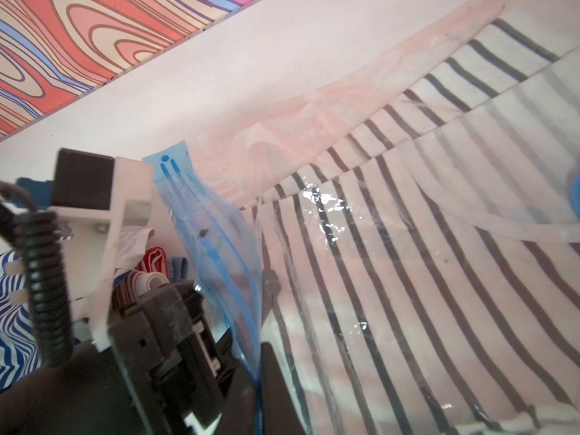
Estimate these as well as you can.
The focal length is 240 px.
- Which of the point at (160, 143) or the point at (400, 231) is the shorter distance from the camera?
= point at (400, 231)
- Estimate the depth separation of the point at (264, 93) relative to the point at (364, 290). Answer in cm. A rough figure will do. Leave out the unit.
= 8
- From where this photo was taken, how far away is the point at (165, 85)? Answer in cm. A rough figure will do. Leave out the unit.
= 33
